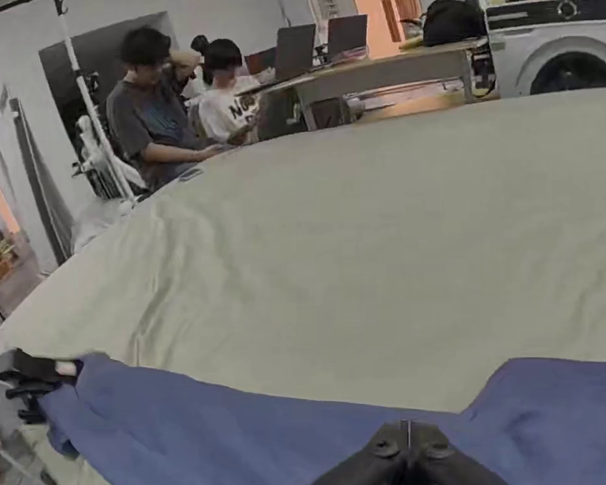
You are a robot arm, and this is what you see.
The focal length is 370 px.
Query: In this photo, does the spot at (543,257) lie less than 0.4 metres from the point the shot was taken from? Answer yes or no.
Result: Yes
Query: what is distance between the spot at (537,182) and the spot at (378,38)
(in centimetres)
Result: Estimated: 635.1 centimetres.
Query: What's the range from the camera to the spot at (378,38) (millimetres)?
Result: Roughly 5669 millimetres.
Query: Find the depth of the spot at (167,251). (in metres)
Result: Depth: 0.674 metres.
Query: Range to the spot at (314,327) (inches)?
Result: Maybe 12.9 inches.
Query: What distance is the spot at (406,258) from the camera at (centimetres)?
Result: Roughly 36.2 centimetres from the viewpoint.
